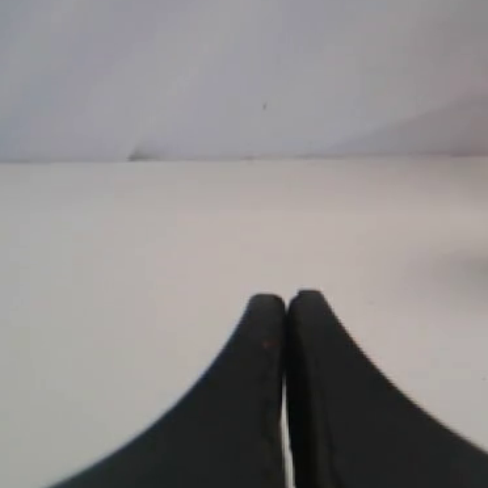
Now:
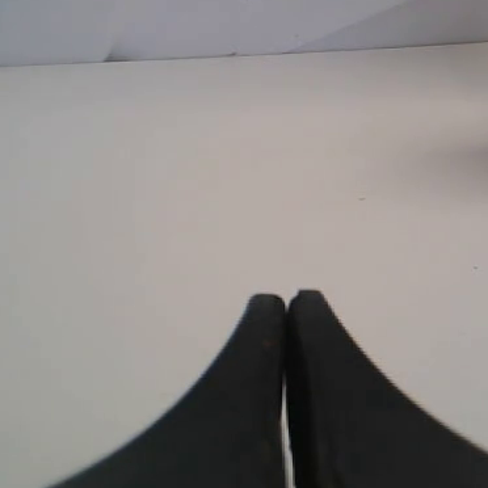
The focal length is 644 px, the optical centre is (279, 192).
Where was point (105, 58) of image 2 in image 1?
[130, 156]
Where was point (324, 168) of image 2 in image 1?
[338, 272]
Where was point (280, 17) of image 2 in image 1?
[299, 124]
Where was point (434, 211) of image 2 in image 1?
[445, 320]
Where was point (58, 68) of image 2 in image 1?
[87, 163]
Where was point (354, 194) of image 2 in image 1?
[367, 299]
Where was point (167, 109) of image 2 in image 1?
[188, 207]
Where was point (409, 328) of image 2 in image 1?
hidden
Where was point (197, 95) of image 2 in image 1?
[218, 194]
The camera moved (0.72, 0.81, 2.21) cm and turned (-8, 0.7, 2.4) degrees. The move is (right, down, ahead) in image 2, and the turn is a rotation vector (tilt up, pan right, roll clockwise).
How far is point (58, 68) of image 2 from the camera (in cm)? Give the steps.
Same point in image 1: (87, 163)
Lens distortion: small
Corrected for the turn = (87, 163) rotated by (8, -0.7, -2.4) degrees = (72, 80)
Shift in x = 72 - 58 = 14 px
Pixels from centre = 72 - 279 = -207 px
Depth = (focal length · move right - pixels from centre · move ahead) / shift = (644 · 0.72 - (-207) · 2.21) / 14 = (463.68 - (-457.47)) / 14 = 921.15 / 14 = 65.8 cm
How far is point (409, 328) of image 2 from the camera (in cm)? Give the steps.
Same point in image 1: hidden, so can't triangulate
Estimated depth ≈ 34.8 cm
